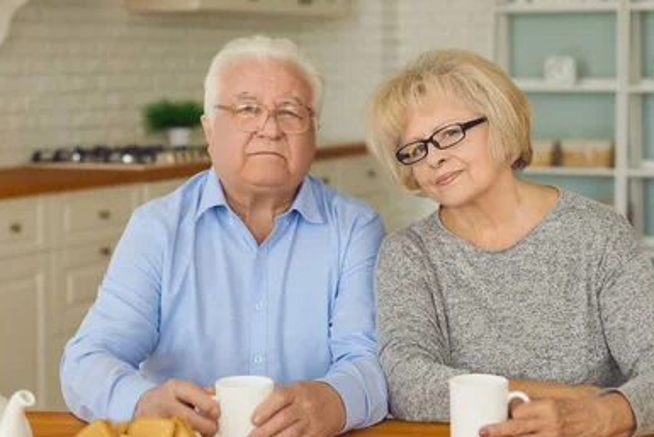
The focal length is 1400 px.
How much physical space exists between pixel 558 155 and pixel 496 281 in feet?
16.4

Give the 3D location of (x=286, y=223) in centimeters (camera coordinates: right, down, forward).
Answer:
(-7, 1, 251)

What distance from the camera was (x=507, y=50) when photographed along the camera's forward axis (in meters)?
7.47

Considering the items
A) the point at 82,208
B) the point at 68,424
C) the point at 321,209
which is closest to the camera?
the point at 68,424

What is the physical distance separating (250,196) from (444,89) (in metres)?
0.40

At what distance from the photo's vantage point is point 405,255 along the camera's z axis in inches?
93.9

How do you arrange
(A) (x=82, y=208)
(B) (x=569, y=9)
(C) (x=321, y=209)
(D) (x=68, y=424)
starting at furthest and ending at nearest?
(B) (x=569, y=9)
(A) (x=82, y=208)
(C) (x=321, y=209)
(D) (x=68, y=424)

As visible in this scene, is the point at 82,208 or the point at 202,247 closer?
the point at 202,247

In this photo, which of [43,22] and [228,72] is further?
[43,22]

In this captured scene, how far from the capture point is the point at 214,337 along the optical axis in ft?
8.16

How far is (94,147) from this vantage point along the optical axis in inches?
249

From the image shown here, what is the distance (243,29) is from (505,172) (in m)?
5.36

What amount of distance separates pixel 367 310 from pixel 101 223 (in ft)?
9.87

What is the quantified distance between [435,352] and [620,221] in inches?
15.7

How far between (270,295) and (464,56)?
0.54 meters

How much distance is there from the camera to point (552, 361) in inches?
92.0

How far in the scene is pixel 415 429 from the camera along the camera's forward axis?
7.04 feet

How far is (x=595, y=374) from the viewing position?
236cm

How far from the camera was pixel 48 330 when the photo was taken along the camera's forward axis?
503 cm

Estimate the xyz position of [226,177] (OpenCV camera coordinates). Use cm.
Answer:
(-18, -7, 252)

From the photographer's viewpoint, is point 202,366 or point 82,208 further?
point 82,208

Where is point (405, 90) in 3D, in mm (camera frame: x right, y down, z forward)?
(133, -217, 2396)

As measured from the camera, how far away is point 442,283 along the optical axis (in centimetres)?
239
